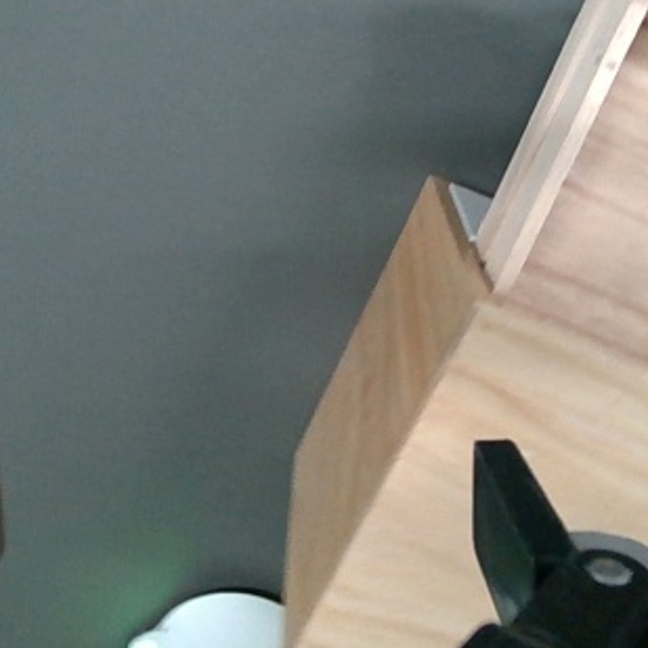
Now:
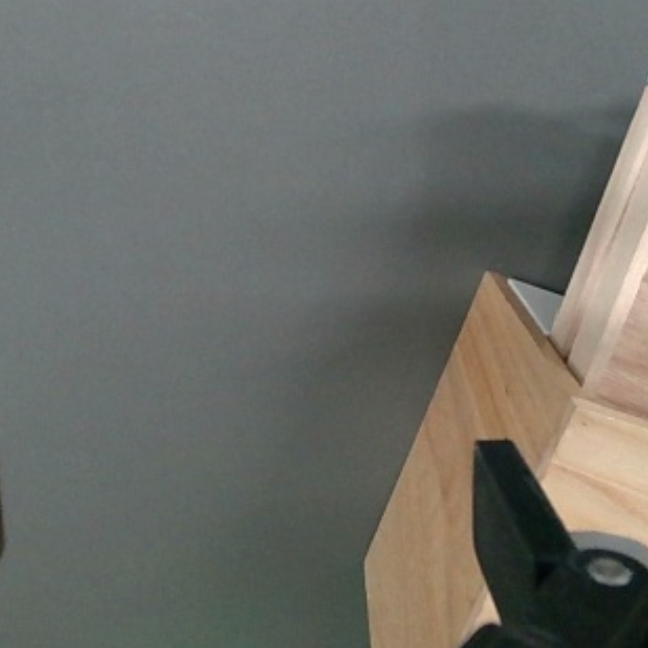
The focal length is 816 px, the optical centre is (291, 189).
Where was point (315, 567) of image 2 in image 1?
[248, 456]
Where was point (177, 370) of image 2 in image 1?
[115, 258]
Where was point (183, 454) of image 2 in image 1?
[120, 341]
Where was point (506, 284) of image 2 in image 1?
[446, 188]
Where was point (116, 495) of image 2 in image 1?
[54, 378]
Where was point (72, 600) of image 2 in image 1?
[12, 474]
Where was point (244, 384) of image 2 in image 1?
[181, 276]
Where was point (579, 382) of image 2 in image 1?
[490, 287]
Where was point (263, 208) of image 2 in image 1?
[204, 98]
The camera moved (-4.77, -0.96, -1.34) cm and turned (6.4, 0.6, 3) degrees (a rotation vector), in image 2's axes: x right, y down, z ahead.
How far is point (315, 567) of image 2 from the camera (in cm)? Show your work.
Same point in image 1: (248, 456)
Lens distortion: small
With the camera's turn undone = (248, 456) rotated by (-6.4, -0.6, -3) degrees = (254, 564)
Shift in x = 254 - 315 = -61 px
Pixels from centre = 254 - 291 = -37 px
Depth = (focal length * move right - pixels from centre * move ahead) / shift = (816 * (-4.77) - (-37) * (-1.34)) / (-61) = (-3892.32 - 49.58) / (-61) = -3941.9 / (-61) = 64.6 cm
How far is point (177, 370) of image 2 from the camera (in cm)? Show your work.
Same point in image 1: (115, 258)
Lens distortion: small
With the camera's turn undone = (115, 258) rotated by (-6.4, -0.6, -3) degrees = (109, 361)
Shift in x = 109 - 177 = -68 px
Pixels from centre = 109 - 291 = -182 px
Depth = (focal length * move right - pixels from centre * move ahead) / shift = (816 * (-4.77) - (-182) * (-1.34)) / (-68) = (-3892.32 - 243.88) / (-68) = -4136.2 / (-68) = 60.8 cm
